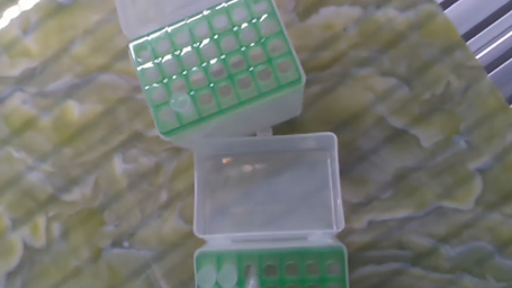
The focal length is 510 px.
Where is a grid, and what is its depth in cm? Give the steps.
Position in the image: (216, 62)
Endpoints: (144, 91), (285, 35)
Size in the image = sqrt((285 - 144)^2 + (91 - 35)^2) = 152 px
True size ≈ 12.1 cm
Distance from the camera = focal length * true size / size in the image = 510 * 12.1 / 152 = 40.6 cm
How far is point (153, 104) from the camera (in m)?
0.407
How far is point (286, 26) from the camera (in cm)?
53.4
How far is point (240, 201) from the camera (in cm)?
54.1
